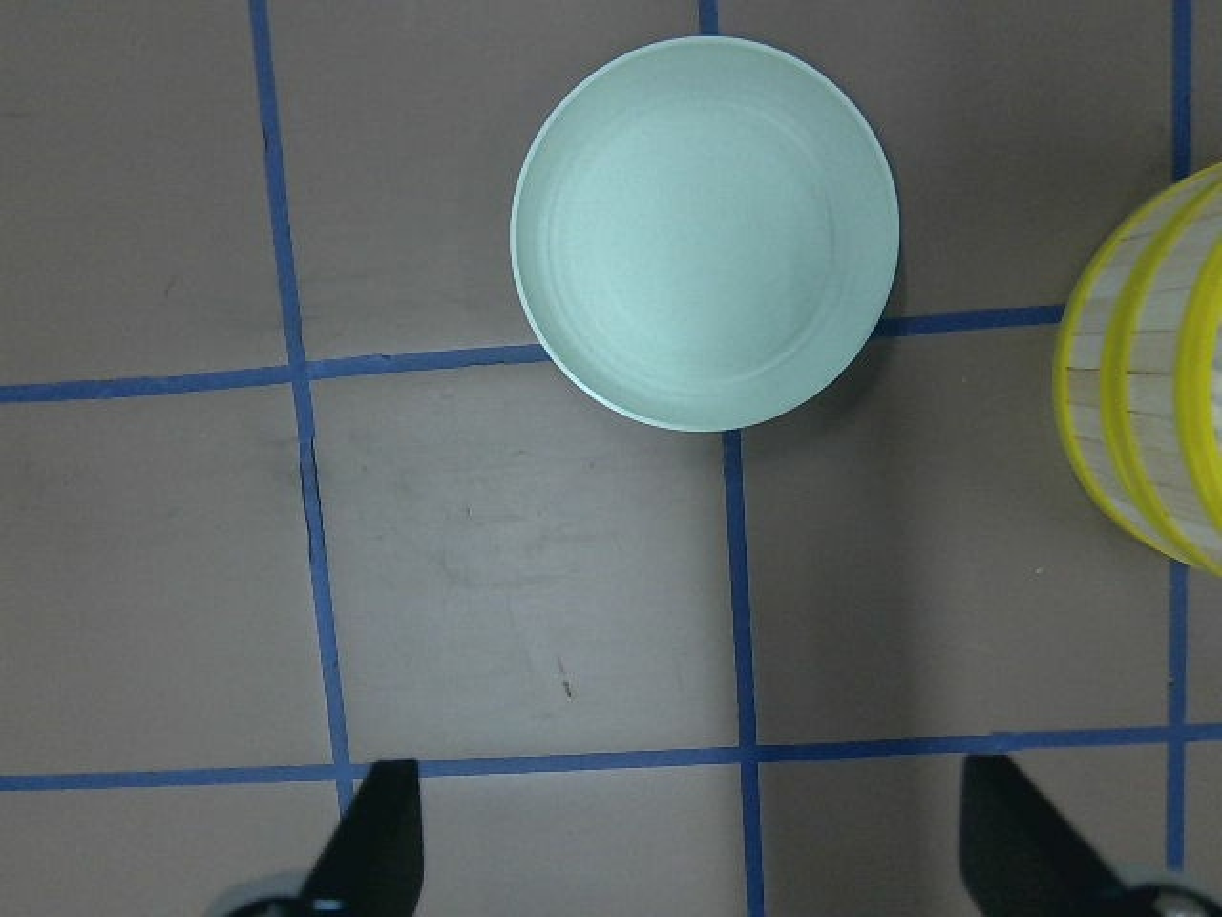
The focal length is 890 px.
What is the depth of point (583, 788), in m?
0.52
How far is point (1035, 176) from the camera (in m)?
0.47
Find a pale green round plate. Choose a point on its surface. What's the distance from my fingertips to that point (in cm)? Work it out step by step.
Where the fingertips would meet: pixel (684, 779), depth ≈ 16.0 cm
Pale green round plate: pixel (703, 230), depth ≈ 47.6 cm
Forward = object depth - fingertip depth = 47.6 - 16.0 = 31.6 cm
Right of the fingertips ≈ 3.5 cm
Down from the fingertips ≈ -18.2 cm
Total distance = √(forward² + right² + down²) = √(31.6² + 3.5² + (-18.2)²) = 36.6 cm
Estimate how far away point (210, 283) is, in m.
0.50
